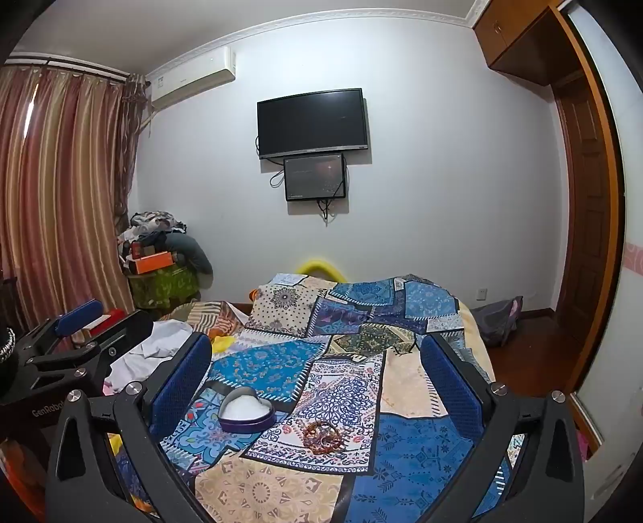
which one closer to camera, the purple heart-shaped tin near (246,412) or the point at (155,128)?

purple heart-shaped tin near (246,412)

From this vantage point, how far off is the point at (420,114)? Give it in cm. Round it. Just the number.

134

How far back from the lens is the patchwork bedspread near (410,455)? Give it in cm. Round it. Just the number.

23

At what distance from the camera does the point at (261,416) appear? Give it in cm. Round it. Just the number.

37

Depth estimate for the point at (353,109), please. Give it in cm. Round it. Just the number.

136

